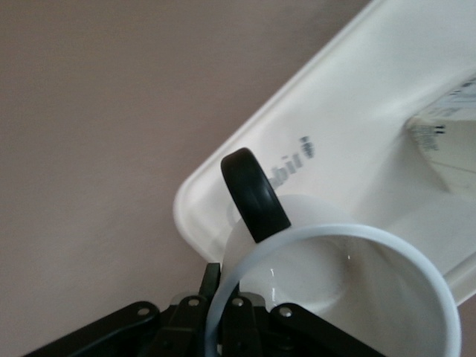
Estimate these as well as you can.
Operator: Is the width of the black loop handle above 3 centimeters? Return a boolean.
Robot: False
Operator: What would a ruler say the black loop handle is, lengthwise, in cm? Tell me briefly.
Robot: The actual length of the black loop handle is close to 3.5 centimeters.
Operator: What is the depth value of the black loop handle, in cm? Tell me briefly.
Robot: The z-distance from the camera to the black loop handle is 10.8 centimeters.
